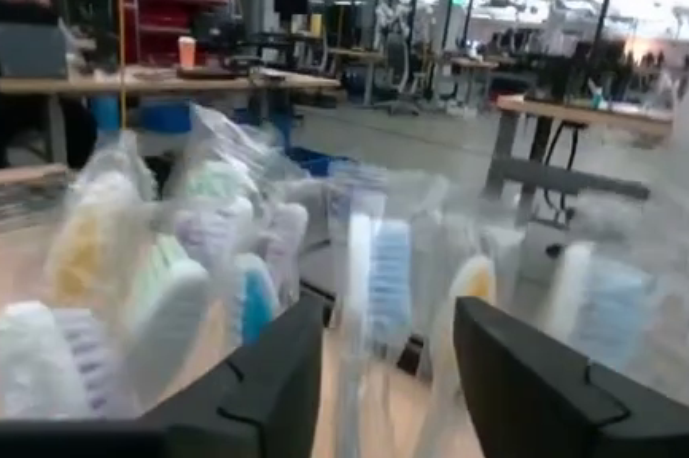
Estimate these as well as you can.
The side offset from the fingertips to the toothbrush at pixel (167, 304) works out to 4.9 centimetres to the left.
The toothbrush at pixel (167, 304) is at a depth of 11.6 centimetres.
